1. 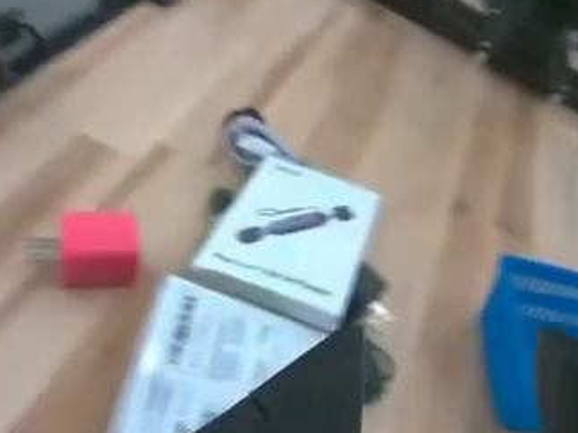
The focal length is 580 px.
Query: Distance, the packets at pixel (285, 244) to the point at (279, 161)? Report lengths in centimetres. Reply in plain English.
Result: Between the packets at pixel (285, 244) and the point at (279, 161), the distance is 7.8 cm.
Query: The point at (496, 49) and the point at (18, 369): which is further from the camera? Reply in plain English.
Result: Of the point at (496, 49) and the point at (18, 369), the one sitting further away is the point at (496, 49).
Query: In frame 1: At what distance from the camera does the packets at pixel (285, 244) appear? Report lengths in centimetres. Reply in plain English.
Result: Looking through the camera, the packets at pixel (285, 244) is about 35.0 cm away.
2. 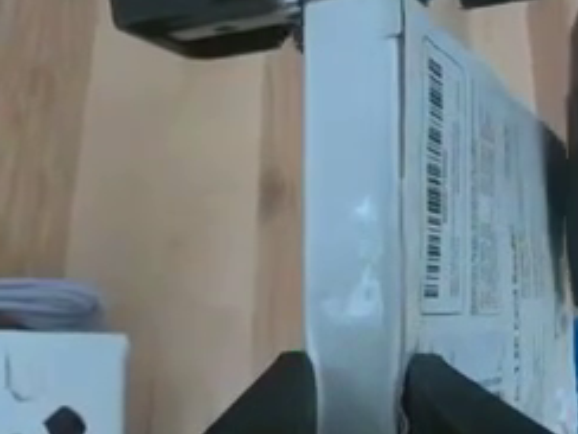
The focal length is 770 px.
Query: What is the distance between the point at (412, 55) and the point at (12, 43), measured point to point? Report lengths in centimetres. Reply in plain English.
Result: The Euclidean distance from the point at (412, 55) to the point at (12, 43) measures 30.4 cm.
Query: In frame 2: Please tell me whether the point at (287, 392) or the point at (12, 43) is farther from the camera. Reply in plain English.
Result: Between the point at (287, 392) and the point at (12, 43), the more distant from the lens is the point at (12, 43).
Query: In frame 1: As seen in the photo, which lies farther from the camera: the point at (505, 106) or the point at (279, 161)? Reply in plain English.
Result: Between the point at (505, 106) and the point at (279, 161), the greater distance from the camera belongs to the point at (505, 106).
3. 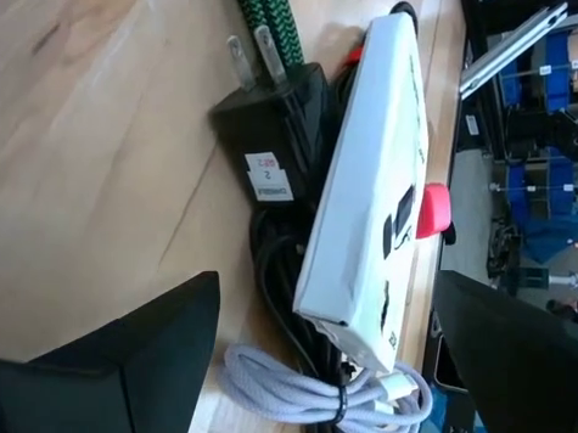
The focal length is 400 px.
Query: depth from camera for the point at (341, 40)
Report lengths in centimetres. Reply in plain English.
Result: Seen from the camera, the point at (341, 40) lies at a depth of 21.2 cm.
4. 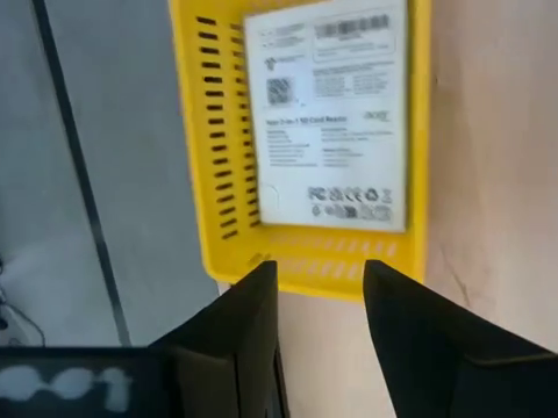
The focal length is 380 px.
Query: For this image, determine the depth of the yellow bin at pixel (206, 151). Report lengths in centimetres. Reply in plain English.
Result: Relative to the camera, the yellow bin at pixel (206, 151) sits at a depth of 19.5 cm.
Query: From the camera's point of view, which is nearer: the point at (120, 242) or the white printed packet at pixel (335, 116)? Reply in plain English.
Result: Of the white printed packet at pixel (335, 116) and the point at (120, 242), the one nearer the lens is the white printed packet at pixel (335, 116).
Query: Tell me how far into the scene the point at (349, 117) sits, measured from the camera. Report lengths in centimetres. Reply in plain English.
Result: The point at (349, 117) is at a depth of 17.7 cm.
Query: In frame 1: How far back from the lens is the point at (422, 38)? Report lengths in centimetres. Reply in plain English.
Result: The point at (422, 38) is at a depth of 67.9 cm.
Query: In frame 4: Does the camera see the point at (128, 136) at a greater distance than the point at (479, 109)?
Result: yes
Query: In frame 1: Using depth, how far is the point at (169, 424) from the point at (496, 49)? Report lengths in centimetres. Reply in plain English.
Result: Taking depth into account, the point at (169, 424) and the point at (496, 49) are 59.1 cm apart.
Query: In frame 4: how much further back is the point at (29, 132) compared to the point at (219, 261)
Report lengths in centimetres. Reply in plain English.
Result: Compared with the point at (219, 261), the point at (29, 132) is farther from the lens by 156.5 cm.
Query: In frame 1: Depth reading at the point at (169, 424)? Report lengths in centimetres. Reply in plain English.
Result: The camera is separated from the point at (169, 424) by 26.7 cm.
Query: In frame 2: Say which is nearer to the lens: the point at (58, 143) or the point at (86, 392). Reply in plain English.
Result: Between the point at (58, 143) and the point at (86, 392), the one closer to the camera is the point at (86, 392).
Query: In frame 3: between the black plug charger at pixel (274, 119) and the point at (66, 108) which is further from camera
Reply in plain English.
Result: Ranking the black plug charger at pixel (274, 119) and the point at (66, 108) by depth, the farther comes out as the black plug charger at pixel (274, 119).
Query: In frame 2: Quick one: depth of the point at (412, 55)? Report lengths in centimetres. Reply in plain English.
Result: The estimated depth of the point at (412, 55) from the camera is 10.8 cm.
